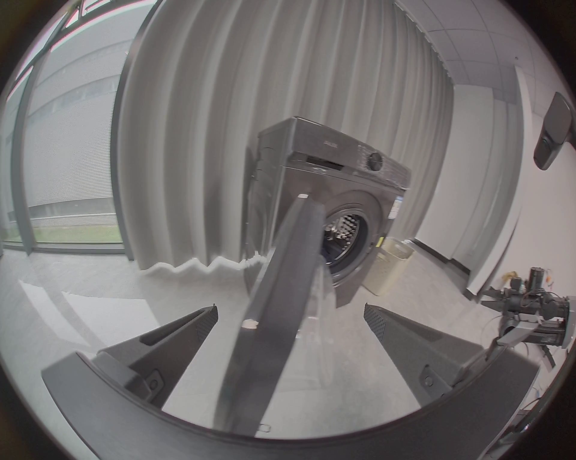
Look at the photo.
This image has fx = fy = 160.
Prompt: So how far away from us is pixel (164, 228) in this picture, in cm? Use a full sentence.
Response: The estimated depth of pixel (164, 228) from the camera is 74.0 cm.

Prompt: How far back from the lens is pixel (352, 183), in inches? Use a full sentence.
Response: From the viewpoint of this photo, pixel (352, 183) is 17.4 in away.

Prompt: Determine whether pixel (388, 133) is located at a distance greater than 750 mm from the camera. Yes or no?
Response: yes

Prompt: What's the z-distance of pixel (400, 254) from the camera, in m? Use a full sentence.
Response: Pixel (400, 254) is at a depth of 1.112 m.

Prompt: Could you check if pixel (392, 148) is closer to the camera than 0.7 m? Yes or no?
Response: no

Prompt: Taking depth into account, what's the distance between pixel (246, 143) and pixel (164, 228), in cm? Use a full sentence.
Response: The estimated distance from pixel (164, 228) to pixel (246, 143) is 65.3 cm.

